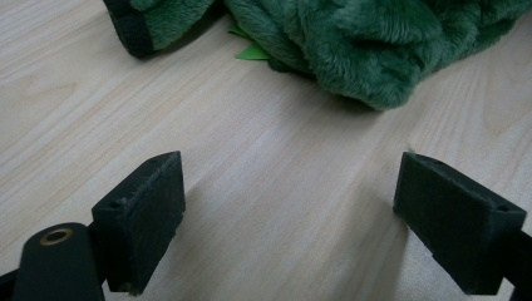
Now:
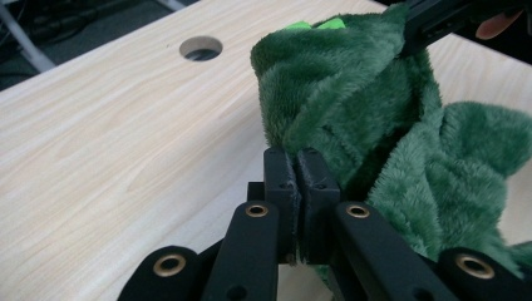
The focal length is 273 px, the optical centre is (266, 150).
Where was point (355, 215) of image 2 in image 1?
on the gripper
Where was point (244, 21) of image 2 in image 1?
out of view
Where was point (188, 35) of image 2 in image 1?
out of view
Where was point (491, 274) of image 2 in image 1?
on the gripper
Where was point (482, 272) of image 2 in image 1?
on the gripper
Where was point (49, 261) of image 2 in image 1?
out of view
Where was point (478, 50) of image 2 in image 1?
out of view
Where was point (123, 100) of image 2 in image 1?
out of view
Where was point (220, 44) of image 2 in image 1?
out of view
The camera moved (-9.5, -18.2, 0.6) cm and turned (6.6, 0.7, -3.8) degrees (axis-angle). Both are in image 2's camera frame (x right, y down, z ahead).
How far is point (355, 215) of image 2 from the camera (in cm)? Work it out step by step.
Same point in image 1: it moves with the camera, so can't triangulate
Depth by eye ≈ 7.0 cm
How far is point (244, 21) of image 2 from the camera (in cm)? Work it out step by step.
Same point in image 1: out of view, so can't triangulate
Depth by eye ≈ 35.1 cm
